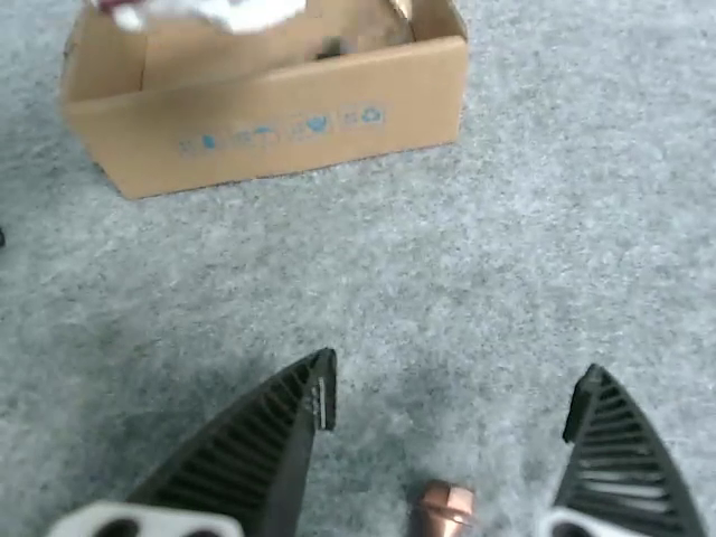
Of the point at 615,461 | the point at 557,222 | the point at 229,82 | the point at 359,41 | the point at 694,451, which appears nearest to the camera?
the point at 615,461

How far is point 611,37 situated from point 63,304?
0.291 meters

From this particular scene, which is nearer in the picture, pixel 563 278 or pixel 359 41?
pixel 563 278

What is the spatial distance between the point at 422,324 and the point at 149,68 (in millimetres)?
209

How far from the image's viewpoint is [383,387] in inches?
6.84

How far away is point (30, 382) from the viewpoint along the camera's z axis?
181 mm

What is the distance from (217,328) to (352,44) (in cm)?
17.5

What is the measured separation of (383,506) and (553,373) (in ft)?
0.236

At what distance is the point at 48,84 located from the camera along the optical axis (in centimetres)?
27.4

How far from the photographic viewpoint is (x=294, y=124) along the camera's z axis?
20.5 centimetres

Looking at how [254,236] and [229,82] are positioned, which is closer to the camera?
[229,82]

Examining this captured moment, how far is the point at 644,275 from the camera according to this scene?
191mm

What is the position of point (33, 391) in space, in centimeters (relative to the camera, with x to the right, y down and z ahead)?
(-12.0, 4.3, 17.9)

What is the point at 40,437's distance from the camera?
170 mm

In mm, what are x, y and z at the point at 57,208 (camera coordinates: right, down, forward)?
(-140, -27, 225)

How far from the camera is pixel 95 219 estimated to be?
22.0 centimetres

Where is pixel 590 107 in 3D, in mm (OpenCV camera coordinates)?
(103, -76, 240)

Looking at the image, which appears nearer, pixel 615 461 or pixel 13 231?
pixel 615 461

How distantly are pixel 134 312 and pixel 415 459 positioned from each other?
0.387 ft

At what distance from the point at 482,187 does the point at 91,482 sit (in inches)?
7.10

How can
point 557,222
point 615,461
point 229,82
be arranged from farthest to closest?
1. point 557,222
2. point 229,82
3. point 615,461

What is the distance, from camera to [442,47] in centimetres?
19.0

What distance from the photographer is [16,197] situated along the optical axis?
0.756 ft
